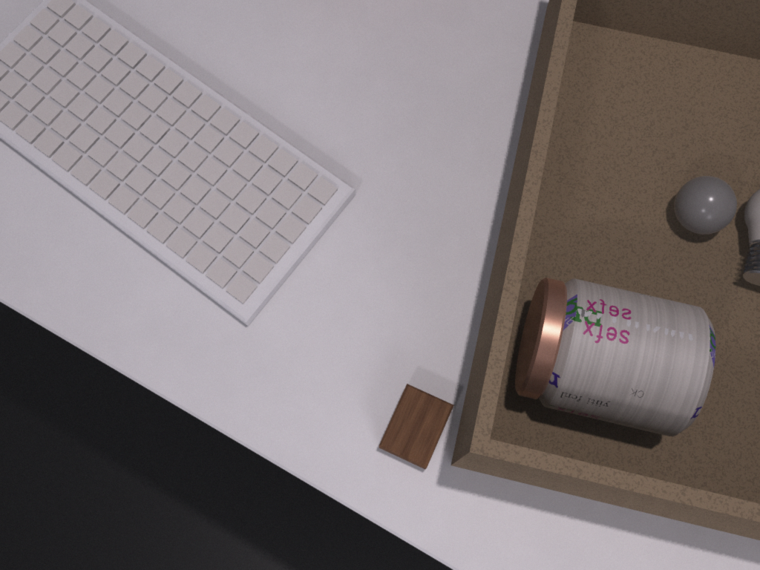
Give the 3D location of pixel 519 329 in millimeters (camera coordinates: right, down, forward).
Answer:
(102, 33, 596)

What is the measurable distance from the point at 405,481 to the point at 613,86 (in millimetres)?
349

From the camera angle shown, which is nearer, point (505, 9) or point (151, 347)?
point (151, 347)

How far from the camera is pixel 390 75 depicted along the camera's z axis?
656 mm

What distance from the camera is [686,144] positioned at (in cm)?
63.7

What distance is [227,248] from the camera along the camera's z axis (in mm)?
601

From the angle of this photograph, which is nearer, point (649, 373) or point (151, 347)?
point (649, 373)

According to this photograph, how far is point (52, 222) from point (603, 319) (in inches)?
16.13

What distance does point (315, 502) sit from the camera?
1.462 m

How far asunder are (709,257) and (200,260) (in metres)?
0.378

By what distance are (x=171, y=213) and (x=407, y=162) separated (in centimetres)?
18.4

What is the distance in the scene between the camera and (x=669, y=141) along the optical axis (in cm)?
63.8

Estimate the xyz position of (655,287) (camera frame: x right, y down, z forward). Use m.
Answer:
(0.204, 0.002, 0.605)

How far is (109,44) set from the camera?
644 mm

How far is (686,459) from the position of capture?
0.571 metres

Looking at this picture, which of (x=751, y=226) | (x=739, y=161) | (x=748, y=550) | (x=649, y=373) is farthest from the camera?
(x=739, y=161)

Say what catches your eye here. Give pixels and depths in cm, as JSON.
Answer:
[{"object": "block", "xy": [415, 426], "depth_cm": 56.0}, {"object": "ball", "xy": [705, 205], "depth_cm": 58.1}]

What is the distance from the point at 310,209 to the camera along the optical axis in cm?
60.6
